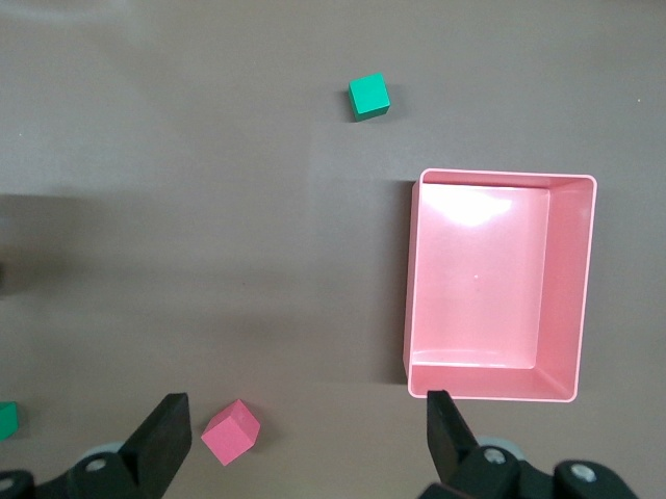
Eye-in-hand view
### how far the point at 212,245 from the point at 408,327
(in millimetres) Reply in plain English.
The estimated distance from the point at 408,327 to the point at 212,245 is 334 mm.

### Find the distance between the point at 219,415 and the camera. (in millimetres) Reply in plain English.
Along the camera's viewing axis, the point at 219,415 is 653 mm out.

### Checking: how far is the point at 408,327 from my camera right now in millimetres? Reply in plain English.
The point at 408,327 is at a depth of 610 mm.

